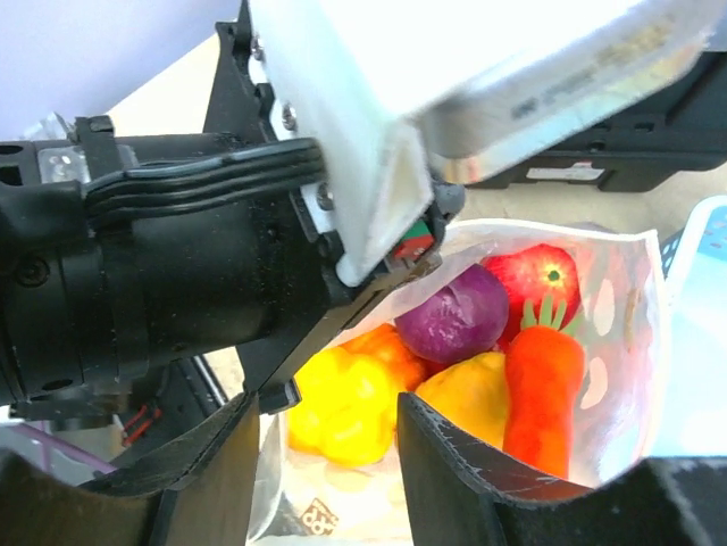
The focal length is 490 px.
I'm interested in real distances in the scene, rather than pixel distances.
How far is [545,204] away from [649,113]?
136 mm

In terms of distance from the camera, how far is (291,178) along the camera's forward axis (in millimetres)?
90

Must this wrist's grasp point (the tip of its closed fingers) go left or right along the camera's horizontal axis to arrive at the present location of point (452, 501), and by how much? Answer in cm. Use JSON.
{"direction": "right", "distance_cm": 2.4}

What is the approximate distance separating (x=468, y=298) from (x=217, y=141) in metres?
0.225

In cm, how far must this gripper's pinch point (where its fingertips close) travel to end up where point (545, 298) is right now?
21.6

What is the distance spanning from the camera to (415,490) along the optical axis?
4.32 inches

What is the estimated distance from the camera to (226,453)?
89mm

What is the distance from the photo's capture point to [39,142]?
0.313ft

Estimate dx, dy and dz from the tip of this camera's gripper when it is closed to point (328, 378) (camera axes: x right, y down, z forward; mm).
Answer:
(-9, 20, 127)

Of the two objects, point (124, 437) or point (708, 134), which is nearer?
point (708, 134)

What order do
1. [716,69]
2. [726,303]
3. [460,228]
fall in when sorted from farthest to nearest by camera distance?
1. [726,303]
2. [716,69]
3. [460,228]

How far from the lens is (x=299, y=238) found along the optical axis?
0.332 feet

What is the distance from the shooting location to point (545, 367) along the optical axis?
0.903 ft

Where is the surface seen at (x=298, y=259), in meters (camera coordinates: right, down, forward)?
(-0.014, -0.003, 0.104)

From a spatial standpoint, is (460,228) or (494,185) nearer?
(460,228)

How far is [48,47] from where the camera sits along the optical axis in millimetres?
445

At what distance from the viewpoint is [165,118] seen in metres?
0.498

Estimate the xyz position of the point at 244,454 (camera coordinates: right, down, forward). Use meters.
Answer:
(-0.025, 0.038, 0.101)

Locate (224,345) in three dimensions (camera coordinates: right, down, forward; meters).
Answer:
(-0.034, 0.018, 0.120)

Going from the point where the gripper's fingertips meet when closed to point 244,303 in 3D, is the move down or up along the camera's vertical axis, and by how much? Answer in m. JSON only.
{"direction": "up", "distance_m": 0.031}

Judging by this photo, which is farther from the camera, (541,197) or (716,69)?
(541,197)

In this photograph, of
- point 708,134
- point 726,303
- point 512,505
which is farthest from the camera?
point 726,303

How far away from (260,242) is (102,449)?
1.335 feet

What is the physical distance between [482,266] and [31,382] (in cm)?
27.6

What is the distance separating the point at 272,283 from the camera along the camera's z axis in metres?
0.111

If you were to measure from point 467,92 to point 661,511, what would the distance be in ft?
0.140
